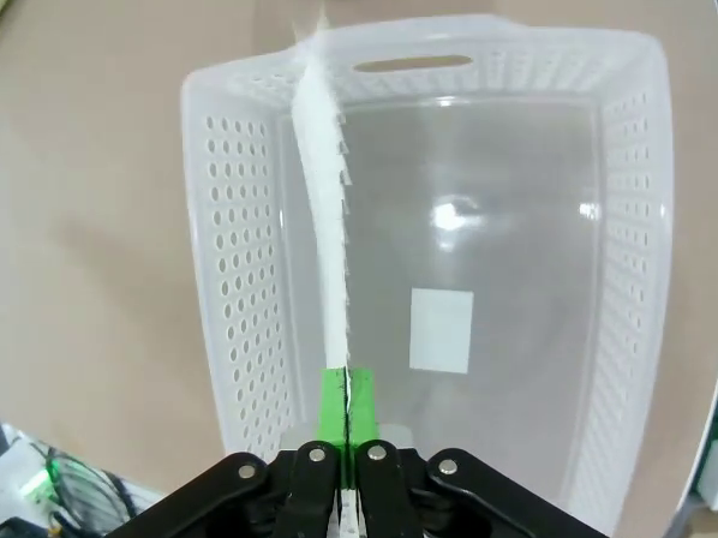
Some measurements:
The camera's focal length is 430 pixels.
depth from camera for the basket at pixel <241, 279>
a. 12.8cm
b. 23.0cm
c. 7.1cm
b
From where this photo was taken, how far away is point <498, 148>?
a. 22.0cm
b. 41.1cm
a
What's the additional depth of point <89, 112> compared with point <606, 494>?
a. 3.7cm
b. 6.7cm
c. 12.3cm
c
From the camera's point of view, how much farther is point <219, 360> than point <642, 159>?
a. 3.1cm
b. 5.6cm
b
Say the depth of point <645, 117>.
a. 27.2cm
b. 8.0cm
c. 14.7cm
c
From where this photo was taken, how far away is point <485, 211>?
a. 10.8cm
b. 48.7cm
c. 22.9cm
c
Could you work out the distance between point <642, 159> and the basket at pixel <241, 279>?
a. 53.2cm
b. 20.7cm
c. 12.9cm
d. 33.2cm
b
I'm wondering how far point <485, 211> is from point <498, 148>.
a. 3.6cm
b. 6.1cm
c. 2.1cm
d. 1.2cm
a
